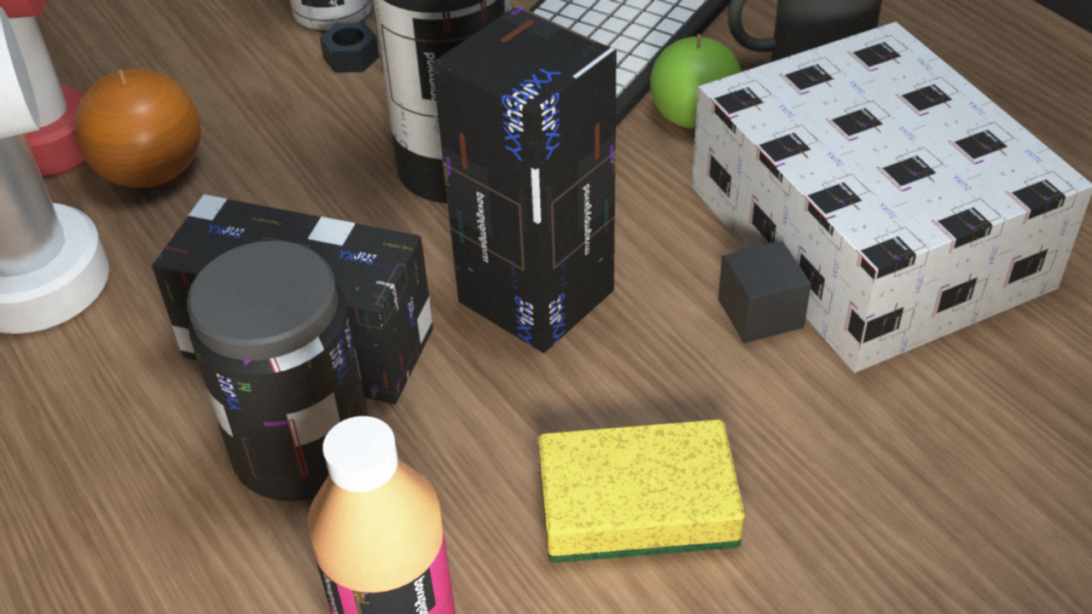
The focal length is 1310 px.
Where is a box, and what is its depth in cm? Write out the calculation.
Location: (530, 173)
Opposite edges: (444, 179), (614, 179)
Size in the image = 614 − 444 = 170 px
Physical size ≈ 10.0 cm
Depth = focal length × physical size ÷ size in the image = 1310 × 10.0 ÷ 170 = 77.1 cm
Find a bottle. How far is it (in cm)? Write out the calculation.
Location: (377, 528)
Opposite edges: (309, 529), (440, 510)
Size in the image = √((440 − 309)² + (529 − 510)²) = 132 px
Physical size ≈ 5.8 cm
Depth = focal length × physical size ÷ size in the image = 1310 × 5.8 ÷ 132 = 57.6 cm
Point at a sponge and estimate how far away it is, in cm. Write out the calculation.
Location: (639, 491)
Opposite edges: (542, 498), (737, 482)
Size in the image = √((737 − 542)² + (498 − 482)²) = 196 px
Physical size ≈ 10.5 cm
Depth = focal length × physical size ÷ size in the image = 1310 × 10.5 ÷ 196 = 70.2 cm
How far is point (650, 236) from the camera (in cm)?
88.5
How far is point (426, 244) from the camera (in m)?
0.89
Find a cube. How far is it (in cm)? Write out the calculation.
Location: (763, 291)
Opposite edges: (753, 247), (775, 334)
Size in the image = √((775 − 753)² + (334 − 247)²) = 90 px
Physical size ≈ 5.5 cm
Depth = focal length × physical size ÷ size in the image = 1310 × 5.5 ÷ 90 = 80.1 cm
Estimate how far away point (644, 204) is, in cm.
90.8
